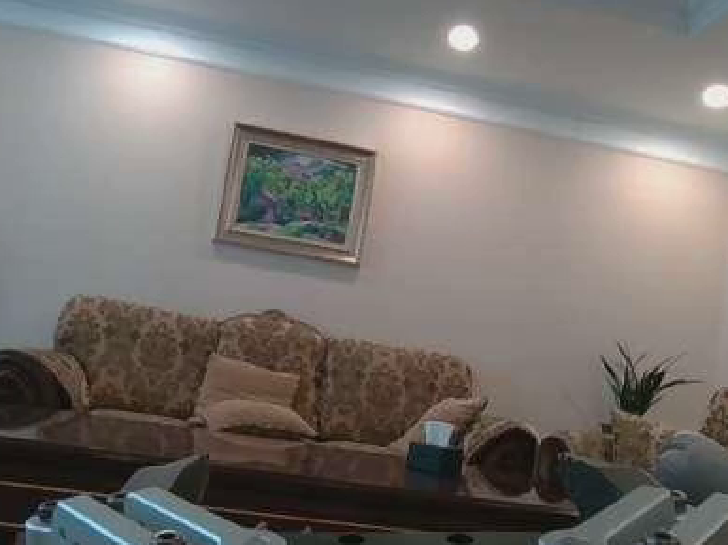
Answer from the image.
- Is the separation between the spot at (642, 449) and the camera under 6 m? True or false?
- True
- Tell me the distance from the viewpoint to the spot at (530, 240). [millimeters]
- It's about 4289 mm away.
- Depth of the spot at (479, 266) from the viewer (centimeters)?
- The depth is 421.2 cm.
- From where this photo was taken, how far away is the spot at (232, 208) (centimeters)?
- I'd estimate 399.7 cm.
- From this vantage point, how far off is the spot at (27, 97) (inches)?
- Estimated at 152.8 in.
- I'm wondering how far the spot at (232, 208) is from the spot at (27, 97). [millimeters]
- Straight line: 1220 mm.
